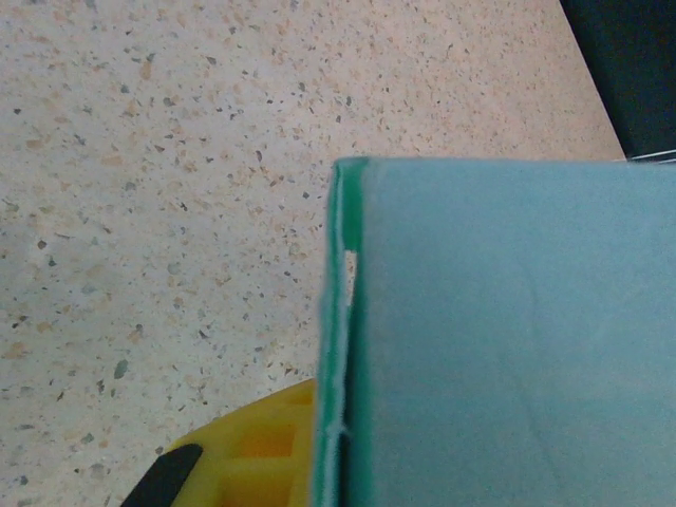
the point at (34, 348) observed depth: 108 millimetres.
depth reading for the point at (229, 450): 62 millimetres.
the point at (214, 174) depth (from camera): 143 millimetres.
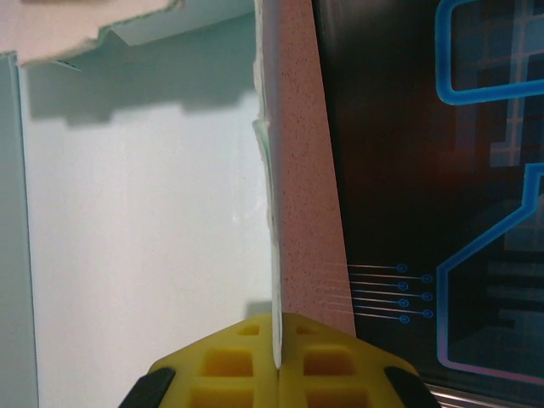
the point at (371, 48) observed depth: 445 millimetres.
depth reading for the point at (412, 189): 503 millimetres.
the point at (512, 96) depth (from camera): 406 millimetres.
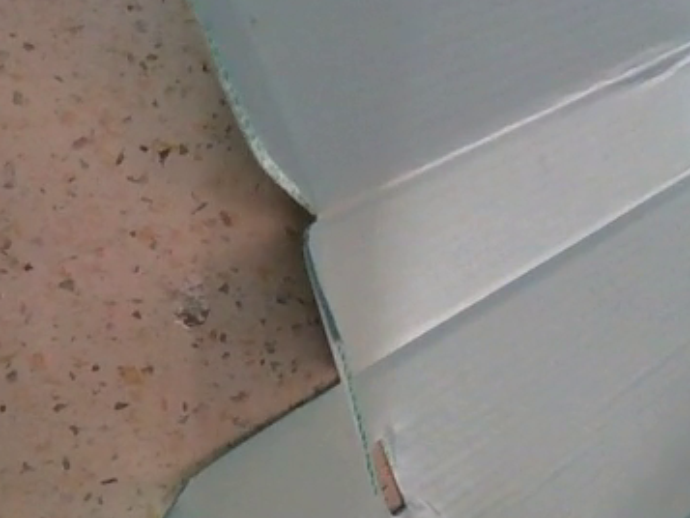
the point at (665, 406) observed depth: 238 millimetres.
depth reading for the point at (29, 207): 141 millimetres.
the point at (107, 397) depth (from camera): 150 millimetres.
